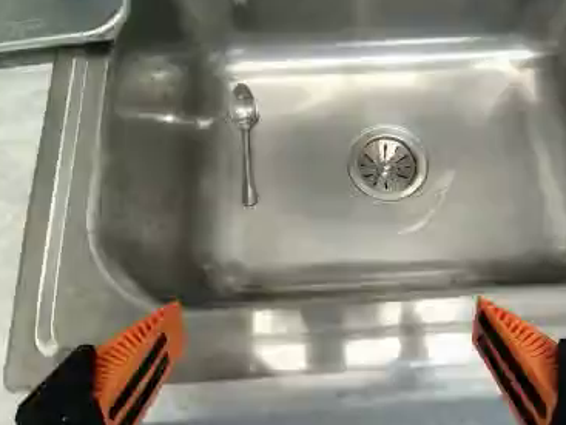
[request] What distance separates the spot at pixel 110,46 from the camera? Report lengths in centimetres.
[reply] 33.3 centimetres.
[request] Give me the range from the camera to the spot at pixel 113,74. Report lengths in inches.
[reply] 13.0 inches.
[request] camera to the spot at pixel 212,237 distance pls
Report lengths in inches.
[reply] 19.0 inches.
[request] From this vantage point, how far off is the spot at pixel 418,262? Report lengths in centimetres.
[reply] 45.6 centimetres.
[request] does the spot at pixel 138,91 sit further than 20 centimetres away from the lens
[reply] Yes.
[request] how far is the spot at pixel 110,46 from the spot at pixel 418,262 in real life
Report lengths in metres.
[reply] 0.398 metres.
